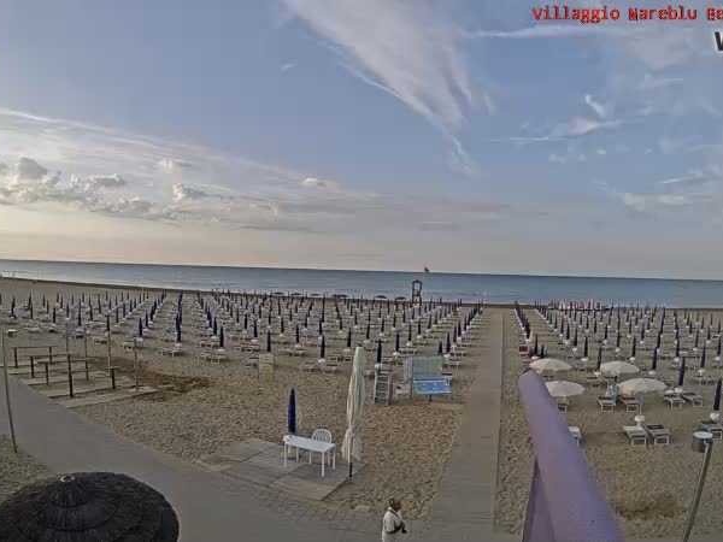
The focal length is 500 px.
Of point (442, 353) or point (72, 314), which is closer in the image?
point (442, 353)

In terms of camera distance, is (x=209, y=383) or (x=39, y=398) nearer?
(x=39, y=398)

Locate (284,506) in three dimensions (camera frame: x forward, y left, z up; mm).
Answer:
(7671, 1153, -3580)

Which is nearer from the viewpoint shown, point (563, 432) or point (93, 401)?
point (563, 432)

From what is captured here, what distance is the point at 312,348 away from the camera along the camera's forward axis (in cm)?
2303

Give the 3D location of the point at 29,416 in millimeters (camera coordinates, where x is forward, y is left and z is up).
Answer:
(11699, 7559, -3324)

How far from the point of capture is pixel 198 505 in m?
7.58

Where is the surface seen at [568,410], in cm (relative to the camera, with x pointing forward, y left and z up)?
(1398, -581, -392)

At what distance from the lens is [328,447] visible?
9.23 meters

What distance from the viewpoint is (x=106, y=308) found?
1354 inches

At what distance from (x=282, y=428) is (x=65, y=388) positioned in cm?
719

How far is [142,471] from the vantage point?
29.0 feet

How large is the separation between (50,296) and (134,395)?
44.4 meters

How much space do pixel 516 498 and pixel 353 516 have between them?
8.95ft

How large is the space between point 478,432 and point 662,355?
15.5 meters

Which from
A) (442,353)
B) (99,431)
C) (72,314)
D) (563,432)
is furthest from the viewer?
(72,314)

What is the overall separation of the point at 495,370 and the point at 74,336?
18.0m

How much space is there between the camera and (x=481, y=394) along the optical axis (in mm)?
15370

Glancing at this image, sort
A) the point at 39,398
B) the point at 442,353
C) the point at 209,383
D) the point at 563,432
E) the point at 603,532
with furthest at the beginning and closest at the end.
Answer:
the point at 442,353 > the point at 209,383 > the point at 39,398 > the point at 563,432 > the point at 603,532

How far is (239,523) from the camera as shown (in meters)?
7.01

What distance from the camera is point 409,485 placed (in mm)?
8649

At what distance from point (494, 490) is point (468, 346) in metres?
16.3

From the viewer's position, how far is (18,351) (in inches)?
793
